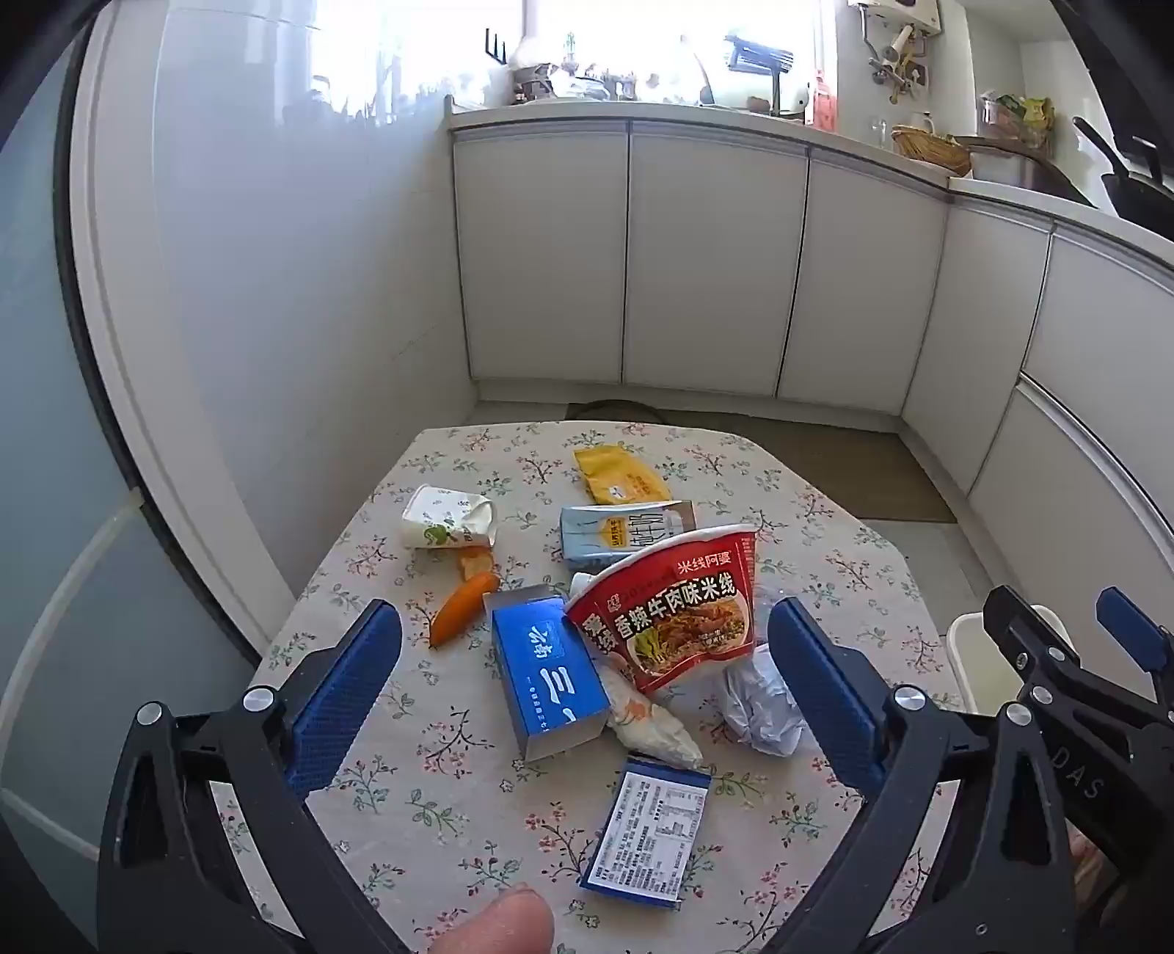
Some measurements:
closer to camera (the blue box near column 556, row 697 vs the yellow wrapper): the blue box
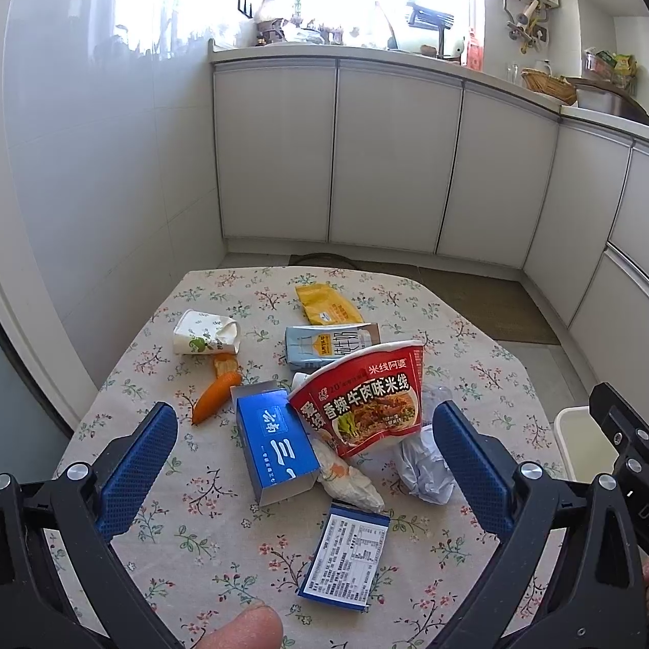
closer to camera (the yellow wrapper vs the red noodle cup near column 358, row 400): the red noodle cup
